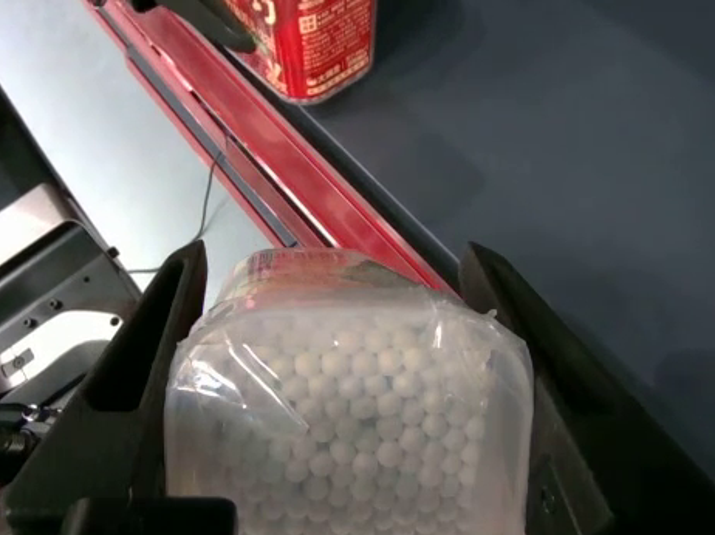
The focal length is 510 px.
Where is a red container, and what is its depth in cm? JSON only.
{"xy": [316, 33], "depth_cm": 21.3}
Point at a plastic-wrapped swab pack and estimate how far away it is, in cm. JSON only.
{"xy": [350, 385], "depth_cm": 8.5}
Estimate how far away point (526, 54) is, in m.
0.238
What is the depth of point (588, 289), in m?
0.201
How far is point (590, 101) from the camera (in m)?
0.223
